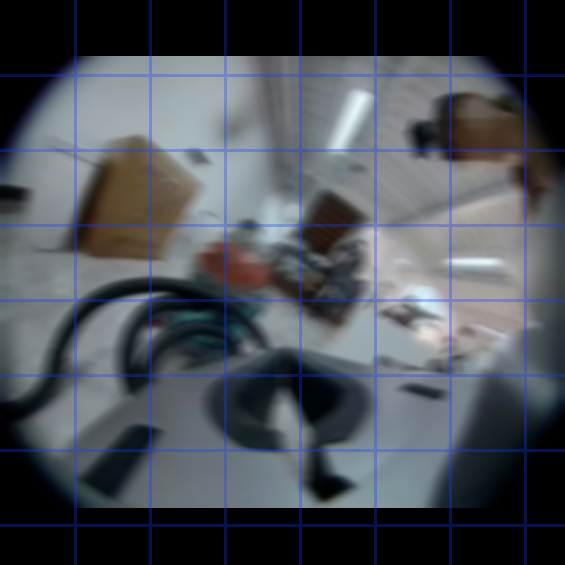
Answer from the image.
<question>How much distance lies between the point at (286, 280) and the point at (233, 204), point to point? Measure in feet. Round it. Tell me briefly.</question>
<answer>The distance is about 6 ft.</answer>
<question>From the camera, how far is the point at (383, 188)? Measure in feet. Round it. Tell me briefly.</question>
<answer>Approximately 6 ft.</answer>
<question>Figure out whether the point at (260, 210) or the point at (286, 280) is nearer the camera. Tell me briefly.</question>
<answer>Pretty sure it's the point at (286, 280).</answer>
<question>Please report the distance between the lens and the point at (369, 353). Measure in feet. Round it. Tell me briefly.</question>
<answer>Maybe 2 ft.</answer>
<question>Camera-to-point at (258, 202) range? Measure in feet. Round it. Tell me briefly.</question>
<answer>The camera is 11 ft from the point at (258, 202).</answer>
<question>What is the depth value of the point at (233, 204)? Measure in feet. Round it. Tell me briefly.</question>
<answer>Depth: 8 ft.</answer>
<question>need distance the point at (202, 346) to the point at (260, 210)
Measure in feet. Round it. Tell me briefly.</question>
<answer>Just about 14 ft.</answer>
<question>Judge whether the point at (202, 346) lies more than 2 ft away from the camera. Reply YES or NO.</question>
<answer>NO</answer>
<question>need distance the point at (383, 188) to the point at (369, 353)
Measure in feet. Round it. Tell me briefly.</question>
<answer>The distance is about 10 ft.</answer>
